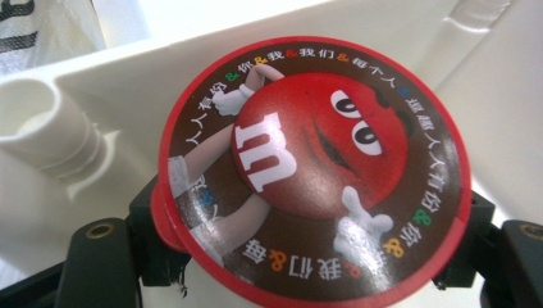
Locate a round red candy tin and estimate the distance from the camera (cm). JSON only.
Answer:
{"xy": [313, 173], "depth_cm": 5.1}

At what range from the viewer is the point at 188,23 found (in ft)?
0.640

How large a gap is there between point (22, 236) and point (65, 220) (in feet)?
0.034

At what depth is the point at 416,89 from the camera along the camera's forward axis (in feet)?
0.203

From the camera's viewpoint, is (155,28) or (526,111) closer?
(526,111)

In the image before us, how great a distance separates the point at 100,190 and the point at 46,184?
0.016 meters

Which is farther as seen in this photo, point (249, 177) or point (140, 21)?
point (140, 21)

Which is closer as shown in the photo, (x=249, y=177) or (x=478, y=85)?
(x=249, y=177)

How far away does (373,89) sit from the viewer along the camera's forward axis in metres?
0.060

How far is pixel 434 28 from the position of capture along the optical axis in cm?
12.9

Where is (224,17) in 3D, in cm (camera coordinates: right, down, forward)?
(-3.4, -9.9, 20.2)

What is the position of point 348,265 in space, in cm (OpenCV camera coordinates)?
(1.3, 1.8, 4.6)

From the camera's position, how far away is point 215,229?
4.8cm

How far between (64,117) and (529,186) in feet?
0.619

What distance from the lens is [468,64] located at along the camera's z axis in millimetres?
139

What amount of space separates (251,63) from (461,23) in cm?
11.8

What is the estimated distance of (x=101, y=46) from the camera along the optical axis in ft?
0.480

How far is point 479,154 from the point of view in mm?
149
